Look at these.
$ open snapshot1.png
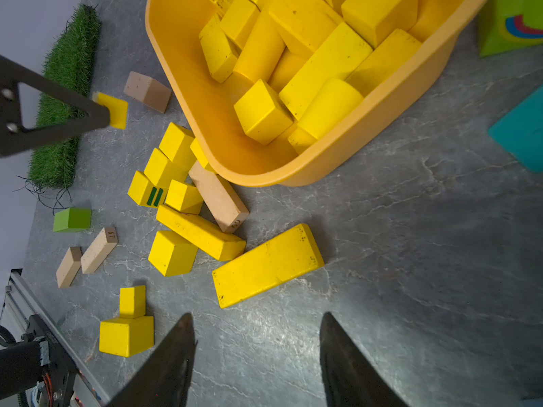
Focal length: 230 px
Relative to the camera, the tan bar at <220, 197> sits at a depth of 0.20m.
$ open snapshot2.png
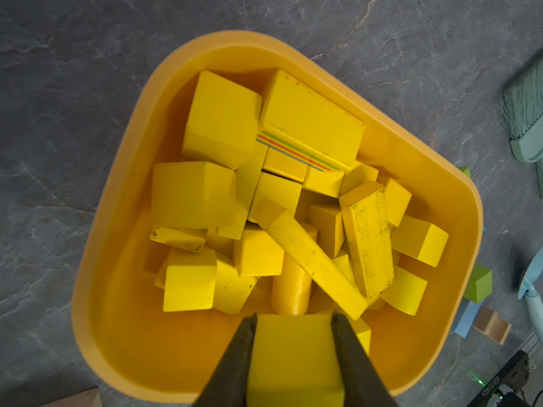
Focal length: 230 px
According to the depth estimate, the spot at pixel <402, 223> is 0.19m from the camera.
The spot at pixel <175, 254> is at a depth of 0.14m.
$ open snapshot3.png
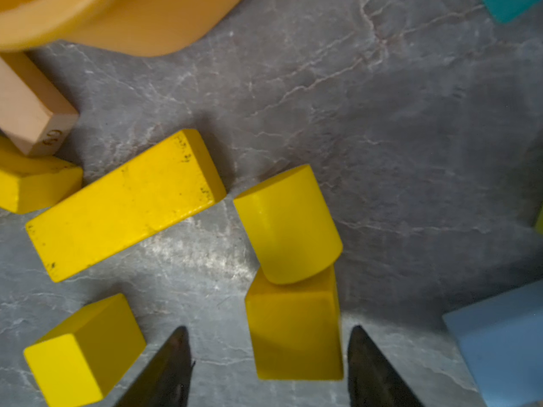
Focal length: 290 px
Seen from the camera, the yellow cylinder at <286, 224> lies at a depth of 0.09m.
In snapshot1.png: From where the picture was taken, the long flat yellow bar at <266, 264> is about 0.17m away.
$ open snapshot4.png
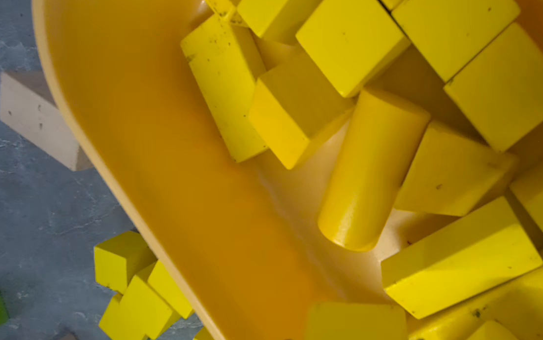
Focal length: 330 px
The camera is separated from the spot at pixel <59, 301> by 0.31m.
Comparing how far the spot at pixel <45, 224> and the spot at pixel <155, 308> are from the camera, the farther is the spot at pixel <45, 224>.
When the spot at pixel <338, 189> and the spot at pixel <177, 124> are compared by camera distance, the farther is the spot at pixel <177, 124>.
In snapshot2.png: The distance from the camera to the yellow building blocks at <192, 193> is 0.11m.
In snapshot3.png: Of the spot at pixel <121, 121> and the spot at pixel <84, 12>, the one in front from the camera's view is the spot at pixel <84, 12>.
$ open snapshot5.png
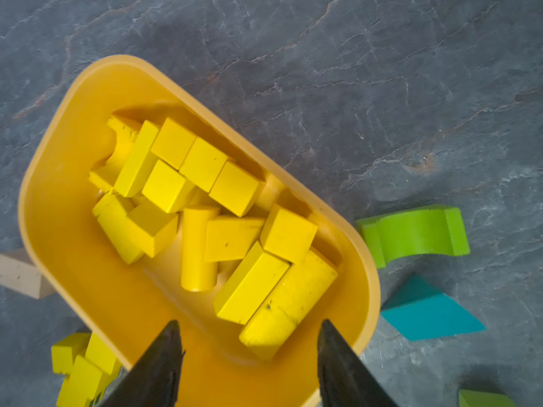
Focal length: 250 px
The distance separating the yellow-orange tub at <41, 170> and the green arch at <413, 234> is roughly 0.28m.
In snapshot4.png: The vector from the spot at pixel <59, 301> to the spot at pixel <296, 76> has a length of 0.28m.
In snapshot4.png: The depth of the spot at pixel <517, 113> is 0.09m.
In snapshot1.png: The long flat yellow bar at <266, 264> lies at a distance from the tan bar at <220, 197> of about 0.07m.
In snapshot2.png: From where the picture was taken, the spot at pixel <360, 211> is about 0.15m away.
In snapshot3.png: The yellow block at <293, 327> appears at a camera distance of 0.10m.
